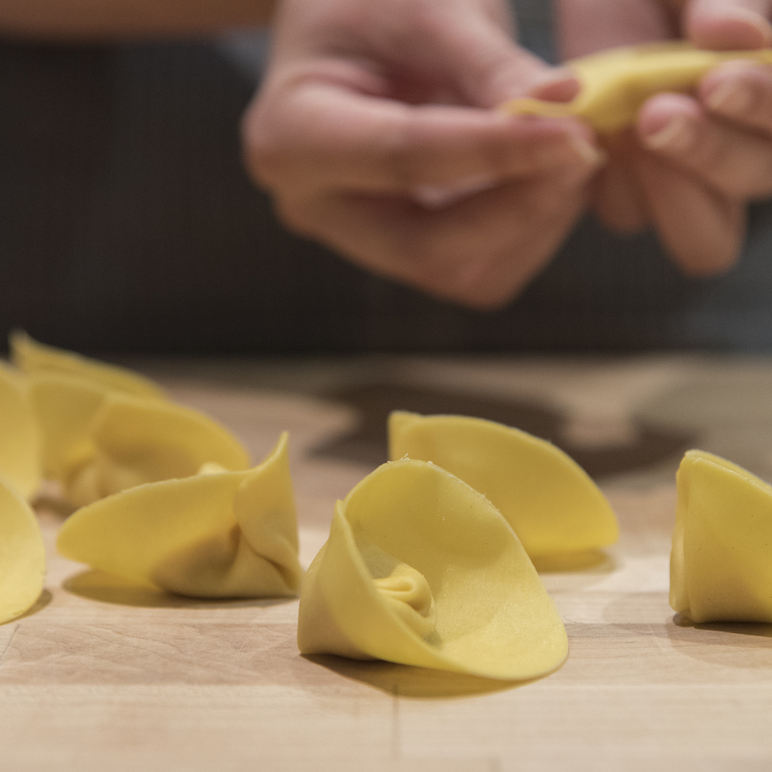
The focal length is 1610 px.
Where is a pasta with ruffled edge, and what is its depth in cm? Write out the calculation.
Pixel: (427, 580)
Opposite edges: (328, 541), (565, 635)
Size in the image = sqrt((565 - 328)^2 + (635 - 541)^2) = 255 px
Physical size ≈ 4.5 cm
Depth = focal length * physical size / size in the image = 1610 * 4.5 / 255 = 28.4 cm
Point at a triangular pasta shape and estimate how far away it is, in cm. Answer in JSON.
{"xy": [635, 81], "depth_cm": 35.5}
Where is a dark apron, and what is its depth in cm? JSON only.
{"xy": [218, 265], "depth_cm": 53.8}
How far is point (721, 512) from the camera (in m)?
0.287
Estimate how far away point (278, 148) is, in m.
0.387
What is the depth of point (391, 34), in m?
0.384
